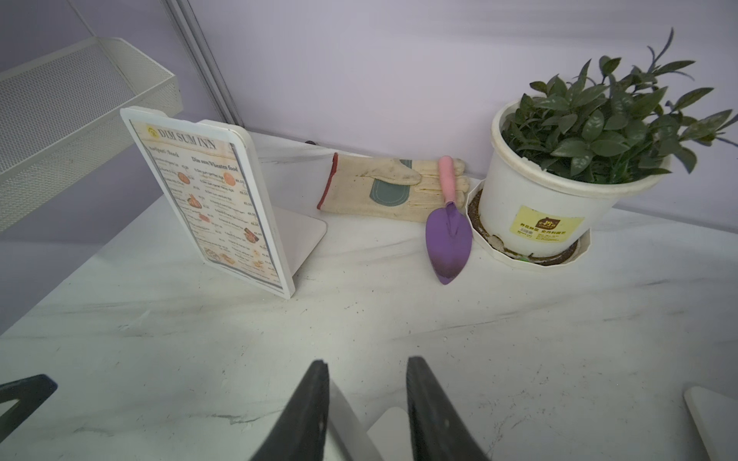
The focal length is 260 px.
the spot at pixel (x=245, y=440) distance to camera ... 26.6cm
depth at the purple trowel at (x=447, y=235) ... 35.8cm
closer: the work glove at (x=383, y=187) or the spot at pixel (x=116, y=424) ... the spot at pixel (x=116, y=424)
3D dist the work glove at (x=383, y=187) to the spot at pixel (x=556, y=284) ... 28.2cm
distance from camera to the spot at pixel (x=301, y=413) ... 6.8cm
